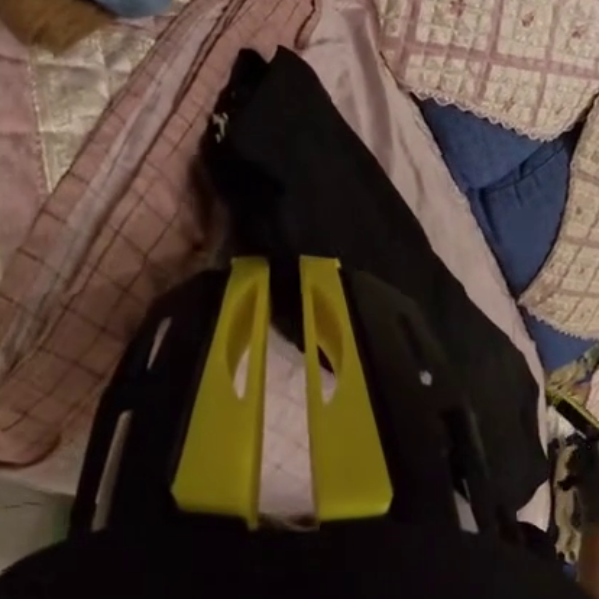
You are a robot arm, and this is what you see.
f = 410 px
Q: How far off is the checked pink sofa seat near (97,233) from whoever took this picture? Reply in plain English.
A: That's 0.184m.
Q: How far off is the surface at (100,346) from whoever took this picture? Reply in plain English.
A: Looks like 0.186m.
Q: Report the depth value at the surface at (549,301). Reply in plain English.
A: Roughly 1.213m.
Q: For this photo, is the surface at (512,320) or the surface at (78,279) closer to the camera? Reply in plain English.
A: The surface at (78,279) is the nearer one.
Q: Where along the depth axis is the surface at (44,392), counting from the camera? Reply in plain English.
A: Around 0.178m.
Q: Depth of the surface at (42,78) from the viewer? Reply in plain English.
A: The surface at (42,78) sits about 0.167m away.
